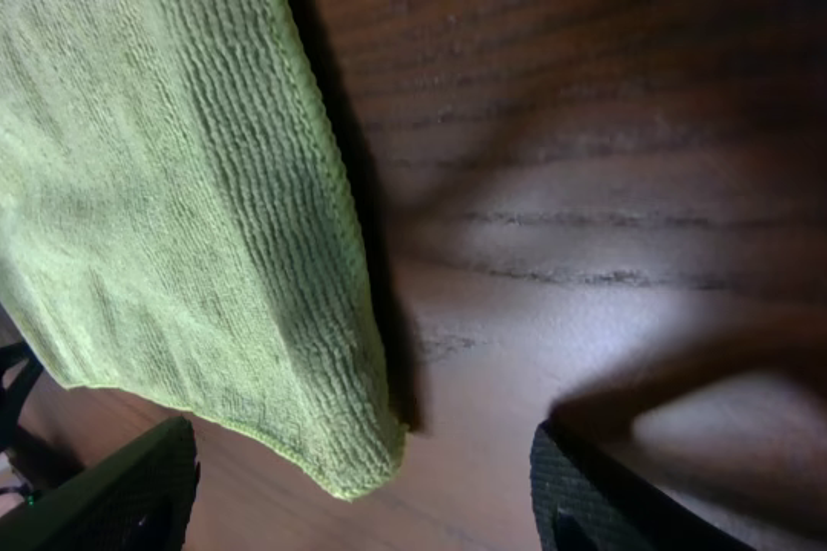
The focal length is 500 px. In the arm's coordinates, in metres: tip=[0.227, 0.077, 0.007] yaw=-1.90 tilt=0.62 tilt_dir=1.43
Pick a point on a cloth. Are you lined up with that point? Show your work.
Cloth: pixel (117, 117)
Where the gripper would land if it went straight down: (418, 388)
Gap right in the picture ≈ -0.098 m
Gap up in the picture ≈ 0.046 m
Picture right, in the arm's axes = (cos(yaw), sin(yaw)) = (cos(-1.90), sin(-1.90)) = (-0.323, -0.946)
Picture up, in the arm's axes = (-sin(yaw), cos(yaw)) = (0.946, -0.323)
Move = gap right × picture right + gap up × picture up = -0.098 × (-0.323, -0.946) + 0.046 × (0.946, -0.323) = (0.075, 0.078) m
Target = tip + move = (0.227, 0.077) + (0.075, 0.078) = (0.302, 0.155) m
Length of the move = √(0.075² + 0.078²) = 0.108 m
Lined up (within 0.02 m)? 0.108 ≥ 0.02, so no
